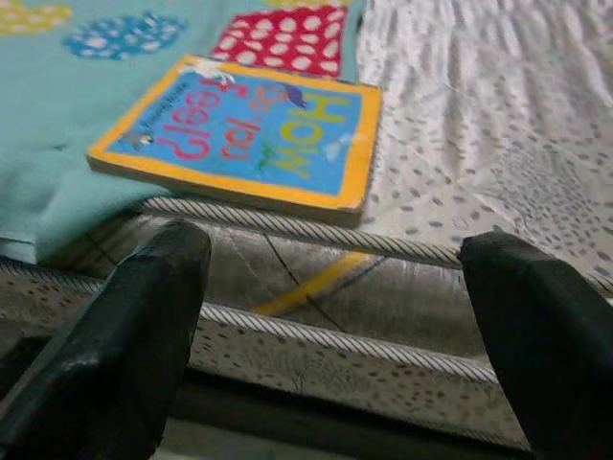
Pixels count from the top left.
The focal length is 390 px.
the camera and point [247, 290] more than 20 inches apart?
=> No.
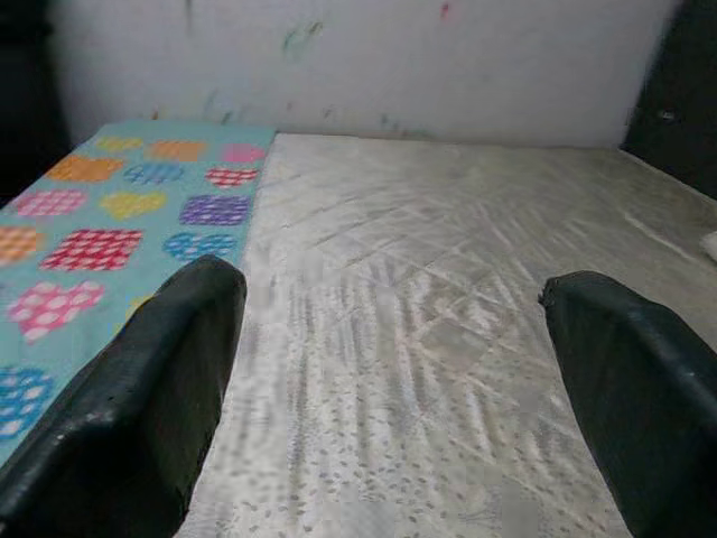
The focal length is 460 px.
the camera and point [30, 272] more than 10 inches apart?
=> Yes.
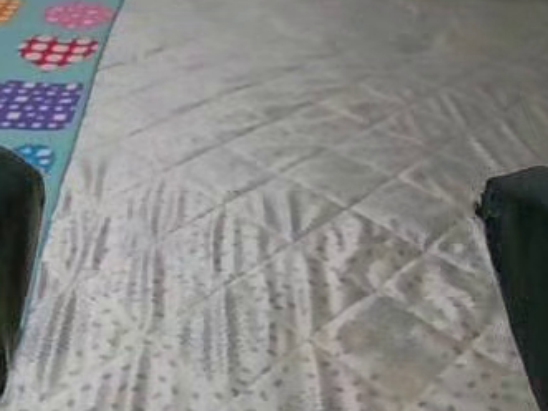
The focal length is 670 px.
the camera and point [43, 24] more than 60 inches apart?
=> No.
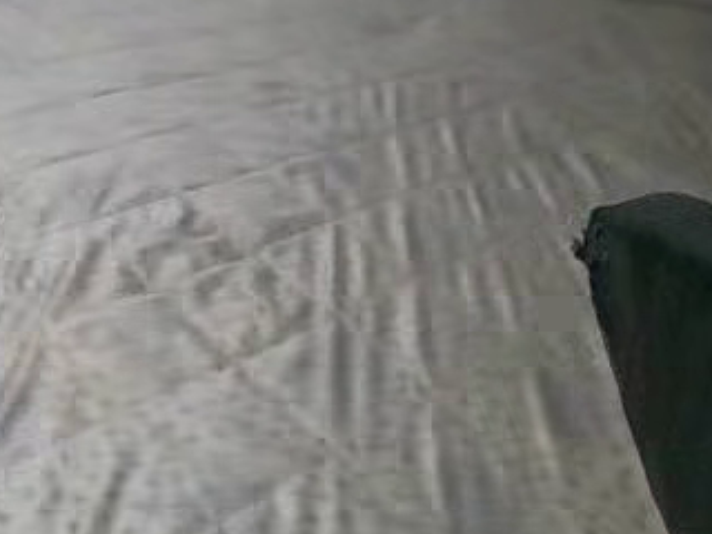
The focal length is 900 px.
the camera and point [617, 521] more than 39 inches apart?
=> No.
